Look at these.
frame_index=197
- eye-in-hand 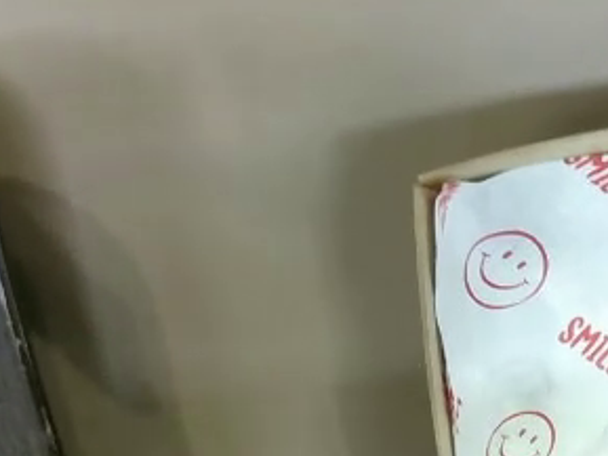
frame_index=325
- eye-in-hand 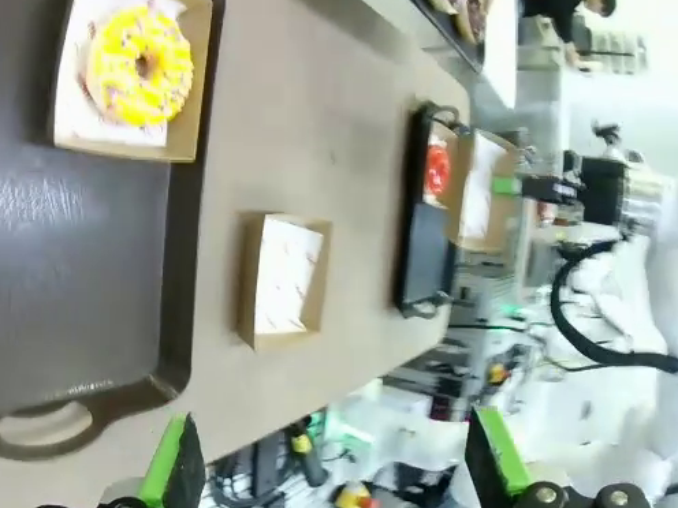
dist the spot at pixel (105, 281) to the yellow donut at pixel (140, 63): 174 mm
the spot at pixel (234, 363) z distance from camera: 520 mm
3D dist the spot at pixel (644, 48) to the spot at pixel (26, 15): 4768 mm
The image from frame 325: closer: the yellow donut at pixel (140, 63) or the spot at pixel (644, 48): The yellow donut at pixel (140, 63)
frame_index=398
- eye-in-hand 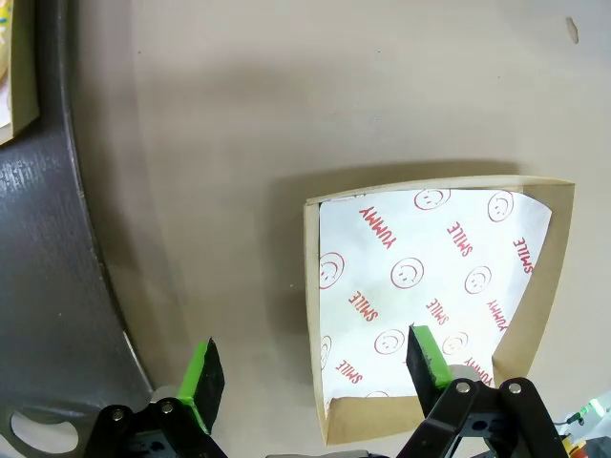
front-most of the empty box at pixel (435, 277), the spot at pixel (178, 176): The spot at pixel (178, 176)
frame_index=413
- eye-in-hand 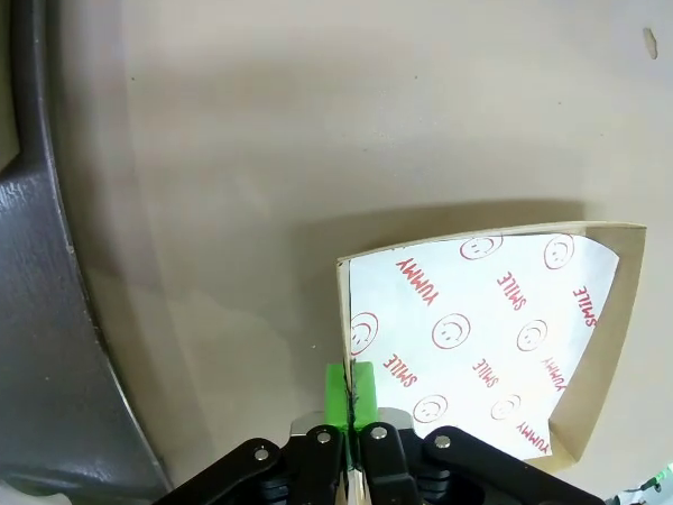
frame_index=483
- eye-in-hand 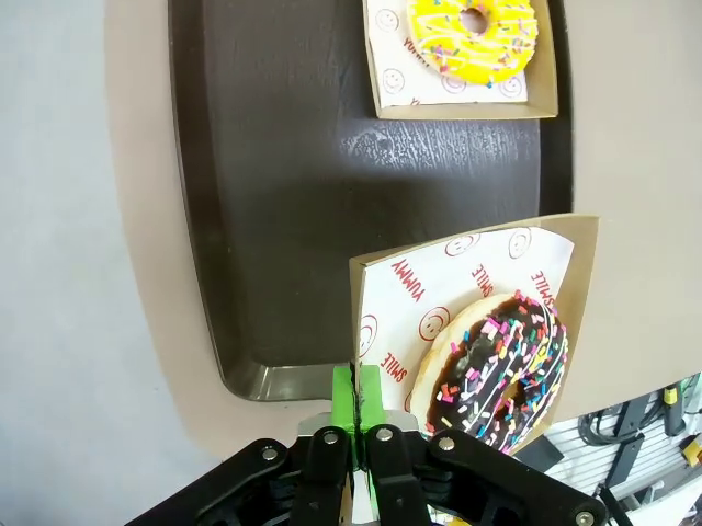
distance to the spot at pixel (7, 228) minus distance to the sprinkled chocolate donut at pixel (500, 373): 134 mm
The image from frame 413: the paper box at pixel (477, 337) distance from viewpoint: 174 mm
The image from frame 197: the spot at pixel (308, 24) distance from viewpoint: 150 mm
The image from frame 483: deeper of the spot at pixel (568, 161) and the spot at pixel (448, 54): The spot at pixel (568, 161)
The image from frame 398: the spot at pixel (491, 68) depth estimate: 137 mm
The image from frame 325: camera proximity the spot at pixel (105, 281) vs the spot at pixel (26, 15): The spot at pixel (26, 15)
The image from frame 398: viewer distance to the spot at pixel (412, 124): 145 mm
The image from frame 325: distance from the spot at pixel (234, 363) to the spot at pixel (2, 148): 331 mm
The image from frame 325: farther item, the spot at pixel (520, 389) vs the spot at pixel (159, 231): The spot at pixel (520, 389)
